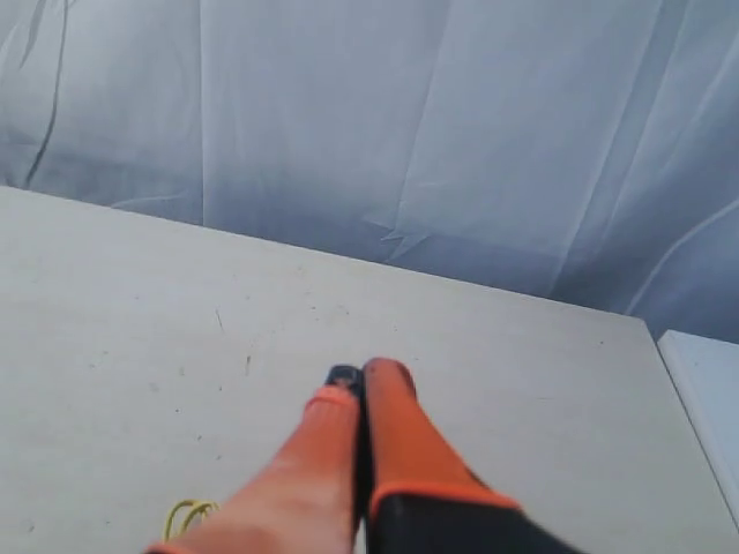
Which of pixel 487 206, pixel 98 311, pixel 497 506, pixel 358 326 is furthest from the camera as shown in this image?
pixel 487 206

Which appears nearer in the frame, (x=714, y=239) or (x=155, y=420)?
(x=155, y=420)

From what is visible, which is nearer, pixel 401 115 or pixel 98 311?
pixel 98 311

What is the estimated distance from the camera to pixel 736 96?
57.1cm

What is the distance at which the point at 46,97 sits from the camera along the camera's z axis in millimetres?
666

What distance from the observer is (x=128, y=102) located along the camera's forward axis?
0.656m

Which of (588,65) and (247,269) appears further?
(247,269)

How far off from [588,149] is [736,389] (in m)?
0.303

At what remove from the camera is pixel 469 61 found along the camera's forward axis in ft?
1.905

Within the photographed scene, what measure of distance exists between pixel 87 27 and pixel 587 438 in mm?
656

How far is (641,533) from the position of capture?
0.476 meters

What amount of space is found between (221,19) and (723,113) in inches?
20.46

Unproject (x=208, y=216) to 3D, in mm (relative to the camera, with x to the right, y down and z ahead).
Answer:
(-207, -48, 739)

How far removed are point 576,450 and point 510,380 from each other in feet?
0.285

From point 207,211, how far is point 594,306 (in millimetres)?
528

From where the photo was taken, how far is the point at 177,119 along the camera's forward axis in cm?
66.2

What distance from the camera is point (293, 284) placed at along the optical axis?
2.036 ft

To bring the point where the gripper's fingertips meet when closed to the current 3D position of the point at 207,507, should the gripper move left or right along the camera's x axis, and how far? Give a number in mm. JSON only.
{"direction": "left", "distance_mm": 116}

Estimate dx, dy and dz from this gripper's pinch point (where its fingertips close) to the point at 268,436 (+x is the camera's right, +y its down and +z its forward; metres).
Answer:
(-0.082, 0.120, 0.352)

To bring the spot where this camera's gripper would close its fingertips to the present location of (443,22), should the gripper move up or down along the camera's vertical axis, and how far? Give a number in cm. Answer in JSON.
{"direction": "up", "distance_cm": 25.7}

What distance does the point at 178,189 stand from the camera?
2.364 ft

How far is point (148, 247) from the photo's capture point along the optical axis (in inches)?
24.30

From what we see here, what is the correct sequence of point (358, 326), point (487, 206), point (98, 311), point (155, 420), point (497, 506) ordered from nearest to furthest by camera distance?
point (497, 506) → point (155, 420) → point (98, 311) → point (358, 326) → point (487, 206)

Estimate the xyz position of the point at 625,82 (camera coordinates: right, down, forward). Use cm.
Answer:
(25.8, -17.1, 57.5)

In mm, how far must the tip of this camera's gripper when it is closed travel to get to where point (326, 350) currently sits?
443

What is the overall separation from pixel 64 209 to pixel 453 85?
446mm

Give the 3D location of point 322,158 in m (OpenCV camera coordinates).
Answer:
(-0.053, -0.112, 0.672)
